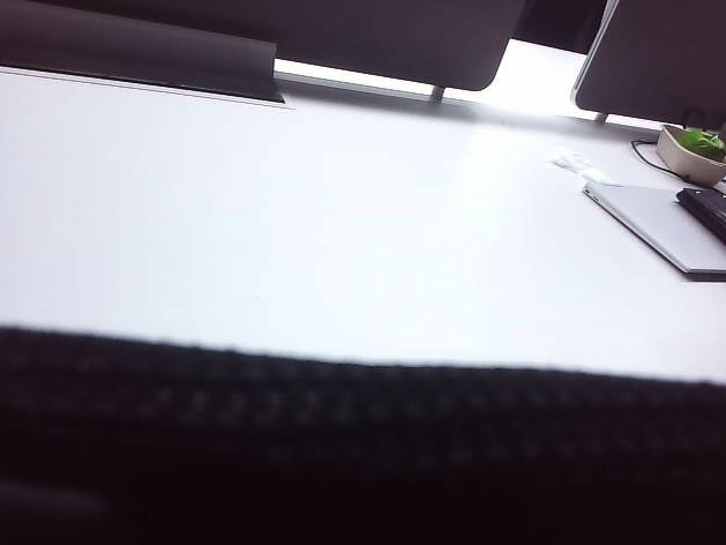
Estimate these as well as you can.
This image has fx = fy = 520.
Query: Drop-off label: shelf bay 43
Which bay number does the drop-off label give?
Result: The label gives bay 43.
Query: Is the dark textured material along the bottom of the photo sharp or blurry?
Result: Blurry
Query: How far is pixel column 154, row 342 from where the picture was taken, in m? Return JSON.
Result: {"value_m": 0.335}
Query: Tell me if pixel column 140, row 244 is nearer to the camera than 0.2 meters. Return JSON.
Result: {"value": false}
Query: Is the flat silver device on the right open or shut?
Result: Shut
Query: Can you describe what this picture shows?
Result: A mostly bare white desk with grey panels along the back, a flat silver device and a green plant in a pale pot on the right, and dark textured material across the bottom.
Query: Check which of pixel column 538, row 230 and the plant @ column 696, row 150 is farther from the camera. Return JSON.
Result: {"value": "plant @ column 696, row 150"}
